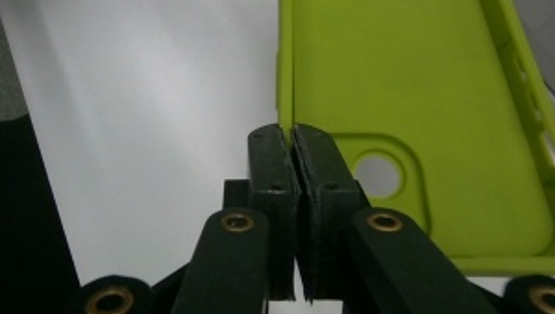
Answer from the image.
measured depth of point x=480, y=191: 15.3 centimeters.
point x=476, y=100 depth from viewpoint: 17.4 centimeters.
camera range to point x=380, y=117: 16.8 centimeters.
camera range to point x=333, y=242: 8.0 centimeters.
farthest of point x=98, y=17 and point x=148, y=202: Point x=98, y=17.
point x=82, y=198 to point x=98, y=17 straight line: 11.2 centimeters.
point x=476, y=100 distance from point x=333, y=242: 12.6 centimeters.
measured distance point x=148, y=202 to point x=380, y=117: 11.6 centimeters.
